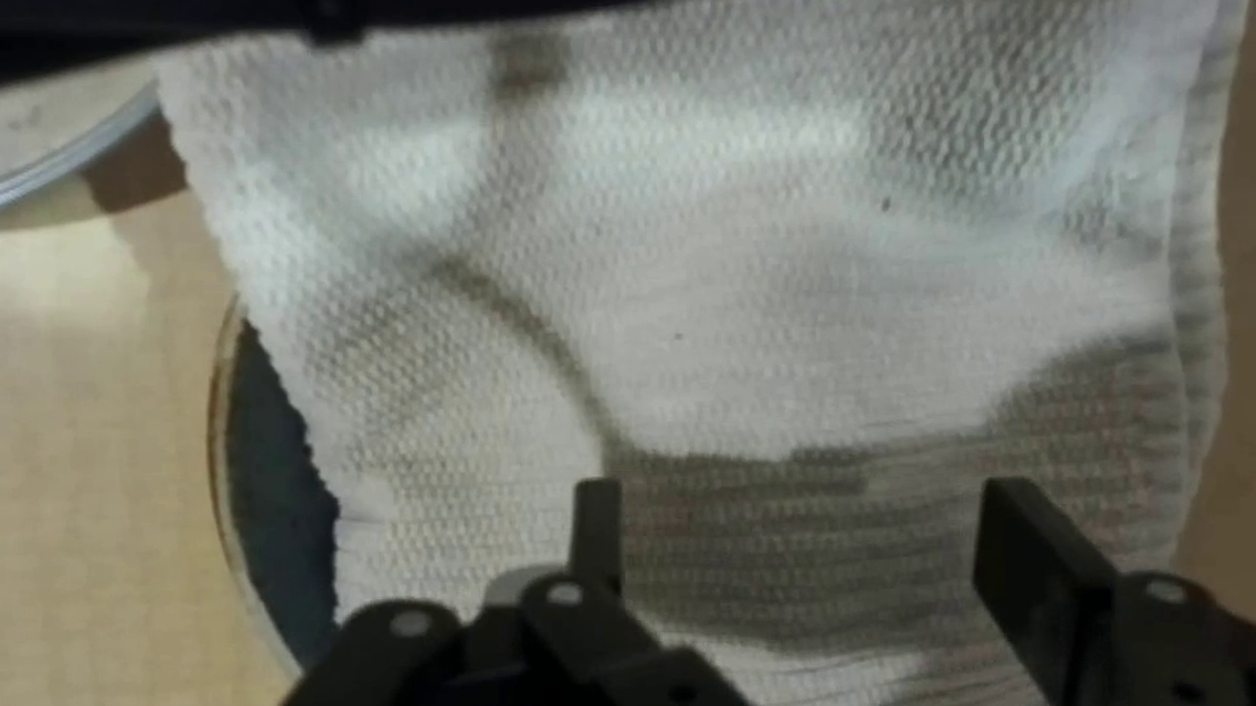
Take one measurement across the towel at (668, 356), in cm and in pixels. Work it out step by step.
Physical span ≈ 17.5 cm
Endpoints: (271, 356), (1222, 356)
Apparent span = 1222 − 271 = 951 px
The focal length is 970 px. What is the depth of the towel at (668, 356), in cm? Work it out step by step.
Distance = focal length × physical span / apparent span = 970 × 17.5 / 951 = 17.8 cm
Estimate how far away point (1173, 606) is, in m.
0.120
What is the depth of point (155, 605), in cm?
21.5
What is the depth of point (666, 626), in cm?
18.1
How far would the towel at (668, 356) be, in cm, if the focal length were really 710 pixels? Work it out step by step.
Distance = focal length × physical span / apparent span = 710 × 17.5 / 951 = 13.1 cm
